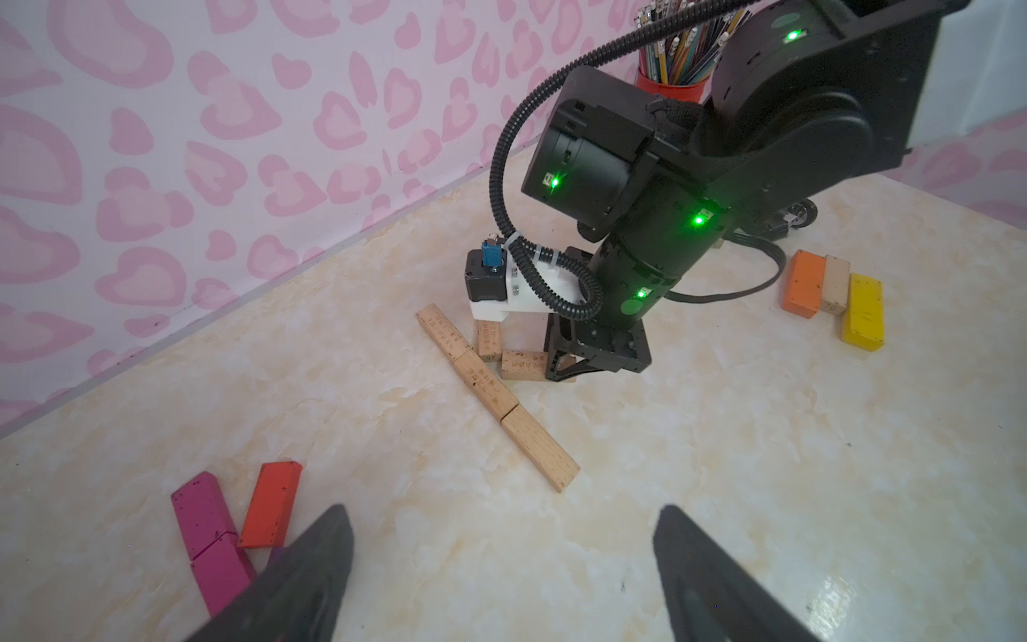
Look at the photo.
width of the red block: 3.3 cm.
